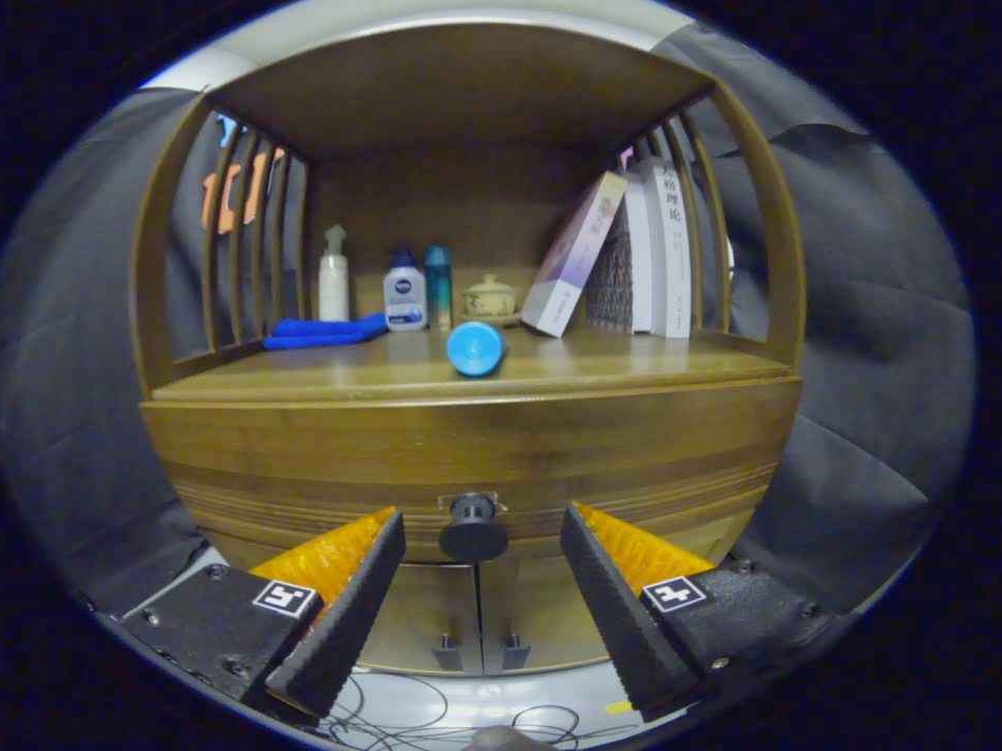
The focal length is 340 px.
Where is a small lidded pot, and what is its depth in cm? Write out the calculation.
Pixel: (491, 297)
Edge pixels: (465, 295), (518, 301)
Span in the image = sqrt((518 - 465)**2 + (301 - 295)**2) = 53 px
True span ~ 7.1 cm
Distance from the camera = focal length * true span / span in the image = 340 * 7.1 / 53 = 45.5 cm
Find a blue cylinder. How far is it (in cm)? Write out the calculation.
Pixel: (475, 347)
Edge pixels: (446, 349), (504, 349)
Span in the image = 504 - 446 = 58 px
True span ~ 3.3 cm
Distance from the camera = focal length * true span / span in the image = 340 * 3.3 / 58 = 19.3 cm
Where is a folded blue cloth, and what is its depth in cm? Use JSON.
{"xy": [324, 332], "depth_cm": 36.1}
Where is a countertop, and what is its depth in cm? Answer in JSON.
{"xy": [640, 367], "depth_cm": 20.6}
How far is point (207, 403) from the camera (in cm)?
17.2
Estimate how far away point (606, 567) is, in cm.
8.7
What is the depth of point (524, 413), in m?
0.18
